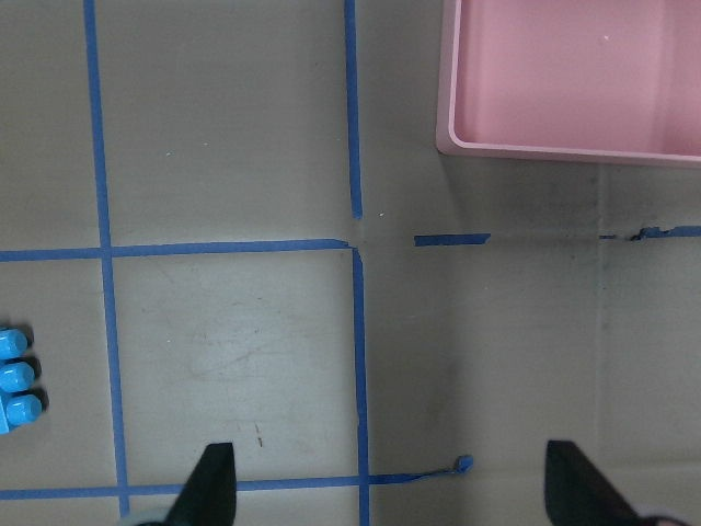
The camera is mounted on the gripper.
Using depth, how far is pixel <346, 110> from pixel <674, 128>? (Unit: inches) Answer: 12.5 inches
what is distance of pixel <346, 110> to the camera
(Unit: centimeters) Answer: 48.1 centimeters
